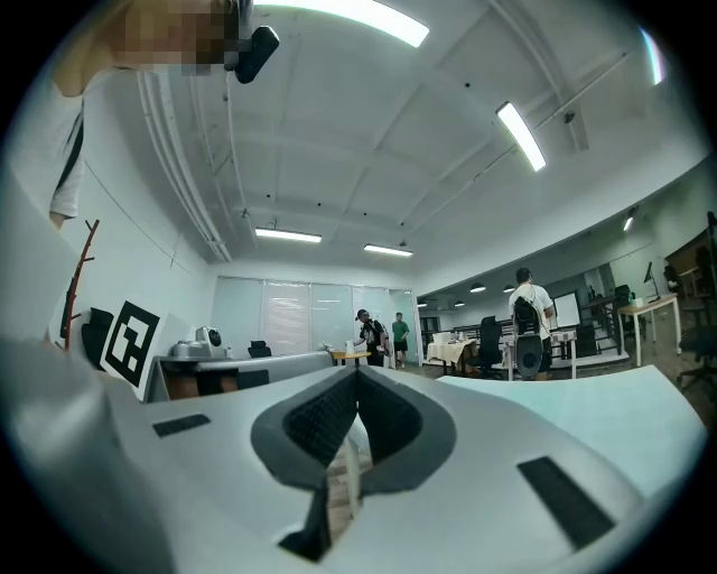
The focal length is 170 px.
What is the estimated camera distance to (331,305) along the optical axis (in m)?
4.113

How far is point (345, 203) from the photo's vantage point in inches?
131.60

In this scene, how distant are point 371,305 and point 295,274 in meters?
2.152

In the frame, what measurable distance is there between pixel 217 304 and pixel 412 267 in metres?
5.540

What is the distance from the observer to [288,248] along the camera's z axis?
4054 mm

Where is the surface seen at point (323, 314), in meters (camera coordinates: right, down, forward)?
(-0.819, 0.710, 3.975)

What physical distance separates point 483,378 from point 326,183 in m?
4.535

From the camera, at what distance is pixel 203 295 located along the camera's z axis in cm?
284.3

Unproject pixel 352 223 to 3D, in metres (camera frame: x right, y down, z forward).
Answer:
(-0.113, -1.378, 3.680)

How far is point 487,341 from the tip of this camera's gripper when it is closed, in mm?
3430

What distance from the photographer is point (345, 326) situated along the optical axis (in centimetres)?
411.2

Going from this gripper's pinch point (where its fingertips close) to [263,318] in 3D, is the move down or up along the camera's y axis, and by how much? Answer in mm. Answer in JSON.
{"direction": "down", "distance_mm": 689}

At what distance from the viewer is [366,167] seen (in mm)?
2576

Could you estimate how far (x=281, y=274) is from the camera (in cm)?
382.4

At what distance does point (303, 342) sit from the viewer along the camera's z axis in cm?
358.3

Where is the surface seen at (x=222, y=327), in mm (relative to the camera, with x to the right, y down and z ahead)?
(-2825, 903, 2941)

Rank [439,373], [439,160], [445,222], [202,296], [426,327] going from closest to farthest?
[439,160]
[202,296]
[439,373]
[445,222]
[426,327]

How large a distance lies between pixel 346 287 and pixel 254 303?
2.261 metres

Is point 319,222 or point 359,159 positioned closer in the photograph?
point 359,159

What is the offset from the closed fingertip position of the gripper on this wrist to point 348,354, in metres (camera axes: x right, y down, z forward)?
(-0.138, 1.157, 2.691)

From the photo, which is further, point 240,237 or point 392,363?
point 392,363

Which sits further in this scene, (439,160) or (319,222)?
(319,222)

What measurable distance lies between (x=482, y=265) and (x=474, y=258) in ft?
0.874

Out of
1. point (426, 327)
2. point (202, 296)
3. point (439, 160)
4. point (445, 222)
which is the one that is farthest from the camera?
point (426, 327)

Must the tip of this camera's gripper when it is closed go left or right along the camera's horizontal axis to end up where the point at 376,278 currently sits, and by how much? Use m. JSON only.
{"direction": "right", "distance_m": 0.579}

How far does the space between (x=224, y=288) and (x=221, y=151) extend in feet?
8.823

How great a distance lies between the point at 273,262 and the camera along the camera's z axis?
12.511 feet
